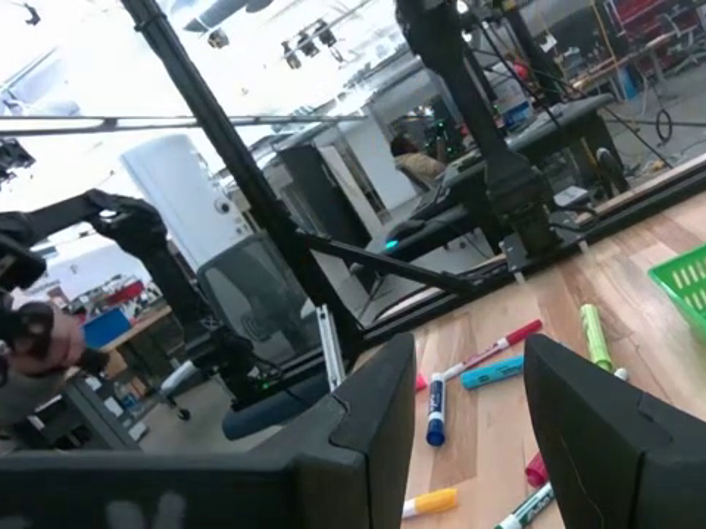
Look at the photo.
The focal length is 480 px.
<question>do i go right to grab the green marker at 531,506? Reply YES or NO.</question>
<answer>YES.</answer>
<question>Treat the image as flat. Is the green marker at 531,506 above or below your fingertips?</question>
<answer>Below.</answer>
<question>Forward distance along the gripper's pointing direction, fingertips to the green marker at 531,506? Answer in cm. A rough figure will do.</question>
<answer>15</answer>
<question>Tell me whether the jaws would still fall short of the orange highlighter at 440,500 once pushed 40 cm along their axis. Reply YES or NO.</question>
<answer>NO.</answer>
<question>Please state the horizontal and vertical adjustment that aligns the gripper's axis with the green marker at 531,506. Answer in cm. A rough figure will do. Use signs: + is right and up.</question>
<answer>6, -21</answer>
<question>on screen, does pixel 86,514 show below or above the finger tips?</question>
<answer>Below.</answer>
